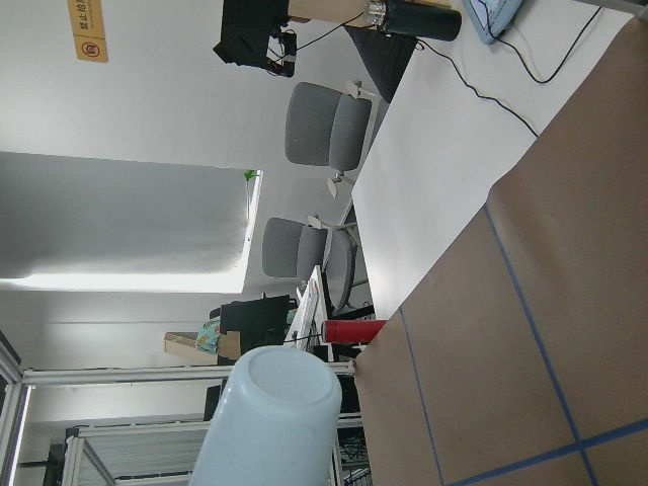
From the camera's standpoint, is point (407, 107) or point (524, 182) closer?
point (524, 182)

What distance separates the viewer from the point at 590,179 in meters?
0.601

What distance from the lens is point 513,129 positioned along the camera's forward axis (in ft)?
2.991

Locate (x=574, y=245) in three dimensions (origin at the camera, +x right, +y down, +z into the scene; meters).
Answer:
(0.332, 0.005, 0.624)

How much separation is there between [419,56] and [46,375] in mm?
1317

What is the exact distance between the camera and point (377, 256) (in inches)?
61.48

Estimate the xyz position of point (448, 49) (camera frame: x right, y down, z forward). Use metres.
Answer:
(0.305, -0.478, 1.162)

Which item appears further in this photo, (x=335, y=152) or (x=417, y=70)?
(x=335, y=152)

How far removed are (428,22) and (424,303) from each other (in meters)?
0.651

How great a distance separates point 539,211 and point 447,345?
0.354m

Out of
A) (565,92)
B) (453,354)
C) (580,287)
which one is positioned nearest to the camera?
(580,287)

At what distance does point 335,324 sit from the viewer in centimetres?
134.6

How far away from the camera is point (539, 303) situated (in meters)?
0.685

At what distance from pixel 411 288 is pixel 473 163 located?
1.366 ft

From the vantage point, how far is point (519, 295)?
2.377 feet

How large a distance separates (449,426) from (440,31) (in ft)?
2.898

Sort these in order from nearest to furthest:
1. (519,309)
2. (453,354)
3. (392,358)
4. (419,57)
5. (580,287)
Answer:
1. (580,287)
2. (519,309)
3. (453,354)
4. (392,358)
5. (419,57)

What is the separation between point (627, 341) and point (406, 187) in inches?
34.42

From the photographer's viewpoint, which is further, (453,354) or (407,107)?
(407,107)

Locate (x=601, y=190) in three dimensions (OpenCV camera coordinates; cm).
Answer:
(34.5, -6.3, 58.3)

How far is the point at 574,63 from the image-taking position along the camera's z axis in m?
0.769

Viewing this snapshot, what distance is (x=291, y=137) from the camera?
2.524 m

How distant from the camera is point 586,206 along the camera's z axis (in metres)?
0.607
